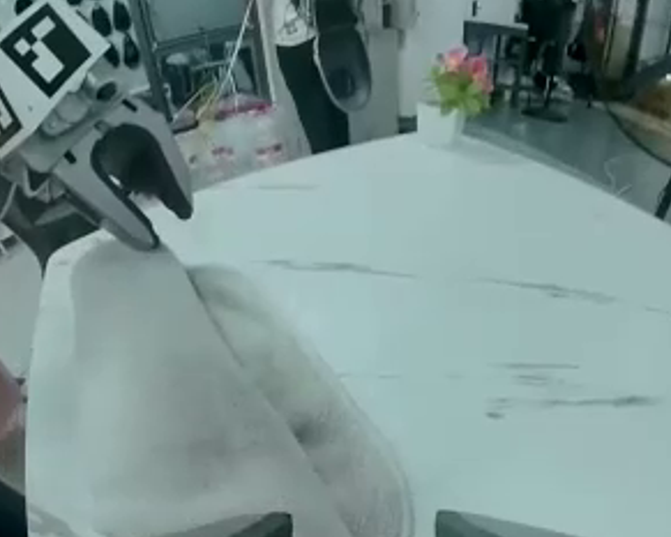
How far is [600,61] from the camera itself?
3.012 metres

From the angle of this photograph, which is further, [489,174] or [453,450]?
[489,174]

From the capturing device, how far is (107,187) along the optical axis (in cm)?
25.2

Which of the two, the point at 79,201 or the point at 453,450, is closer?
the point at 453,450

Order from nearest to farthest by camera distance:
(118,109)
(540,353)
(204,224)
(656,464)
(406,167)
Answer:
(656,464), (540,353), (118,109), (204,224), (406,167)

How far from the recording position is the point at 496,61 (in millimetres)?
2851

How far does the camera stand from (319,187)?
1.520ft

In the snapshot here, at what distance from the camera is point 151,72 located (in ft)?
8.250

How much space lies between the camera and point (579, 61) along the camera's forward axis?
300.3 centimetres

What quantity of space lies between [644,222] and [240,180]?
0.550 m

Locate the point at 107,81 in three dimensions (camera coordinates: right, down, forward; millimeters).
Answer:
(-169, -145, 233)

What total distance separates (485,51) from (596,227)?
3.161 m

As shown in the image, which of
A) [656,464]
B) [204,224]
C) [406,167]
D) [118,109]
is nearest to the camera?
[656,464]

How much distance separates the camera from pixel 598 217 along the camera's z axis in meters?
0.365

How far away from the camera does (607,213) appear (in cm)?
37.2

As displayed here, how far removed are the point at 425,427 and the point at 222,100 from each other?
3.118 m

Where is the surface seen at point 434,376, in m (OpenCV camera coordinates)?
(0.063, 0.068, 0.208)

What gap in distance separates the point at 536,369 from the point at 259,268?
24.7 cm

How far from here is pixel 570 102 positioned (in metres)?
3.087

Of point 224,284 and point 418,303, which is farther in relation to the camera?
point 224,284

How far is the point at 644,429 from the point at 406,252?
240mm

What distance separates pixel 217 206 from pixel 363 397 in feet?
1.122

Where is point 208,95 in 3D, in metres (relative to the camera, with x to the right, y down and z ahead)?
(-0.998, -1.385, 2.675)
